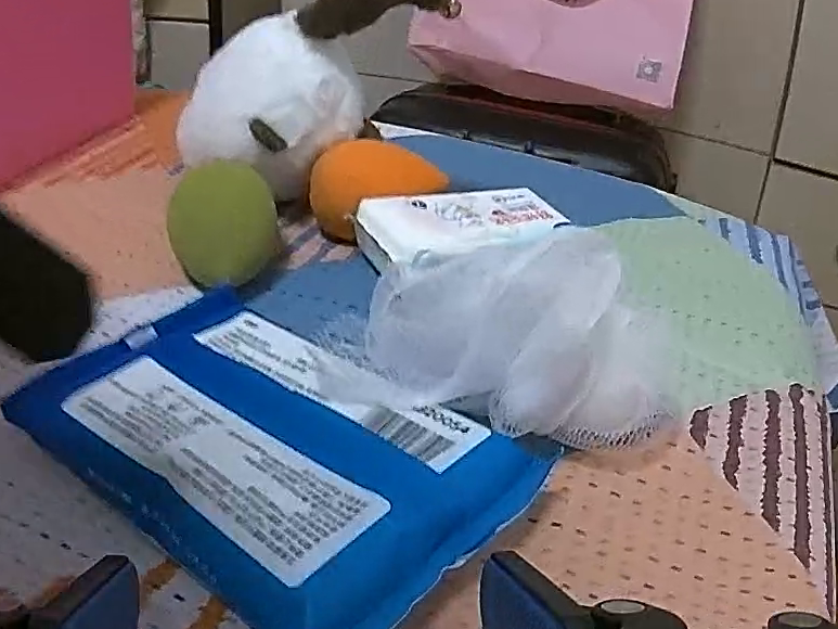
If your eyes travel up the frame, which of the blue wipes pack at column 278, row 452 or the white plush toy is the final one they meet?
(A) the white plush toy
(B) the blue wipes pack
(A)
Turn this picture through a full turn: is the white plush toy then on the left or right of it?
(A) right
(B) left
(B)
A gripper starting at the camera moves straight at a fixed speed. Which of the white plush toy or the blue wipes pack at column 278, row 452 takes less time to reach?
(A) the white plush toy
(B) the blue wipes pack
(B)
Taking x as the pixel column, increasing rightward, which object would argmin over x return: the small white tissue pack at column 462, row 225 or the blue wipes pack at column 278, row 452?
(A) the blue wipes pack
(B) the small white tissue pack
(A)
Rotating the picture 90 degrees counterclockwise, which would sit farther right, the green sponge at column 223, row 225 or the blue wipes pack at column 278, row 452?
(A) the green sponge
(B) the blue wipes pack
(B)
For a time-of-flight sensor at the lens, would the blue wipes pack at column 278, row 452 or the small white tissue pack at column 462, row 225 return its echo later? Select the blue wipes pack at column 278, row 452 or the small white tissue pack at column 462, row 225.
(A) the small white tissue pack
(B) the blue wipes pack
(A)
